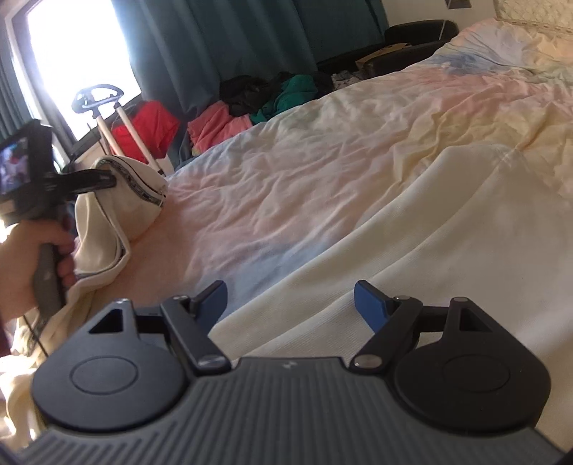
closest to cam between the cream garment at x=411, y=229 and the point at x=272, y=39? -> The cream garment at x=411, y=229
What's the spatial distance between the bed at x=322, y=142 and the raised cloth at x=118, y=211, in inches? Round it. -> 13 inches
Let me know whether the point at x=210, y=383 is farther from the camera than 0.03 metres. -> Yes
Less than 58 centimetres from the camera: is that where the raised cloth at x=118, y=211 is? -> Yes
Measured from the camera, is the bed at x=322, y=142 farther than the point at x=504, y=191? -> Yes
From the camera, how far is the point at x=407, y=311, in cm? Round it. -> 8 centimetres
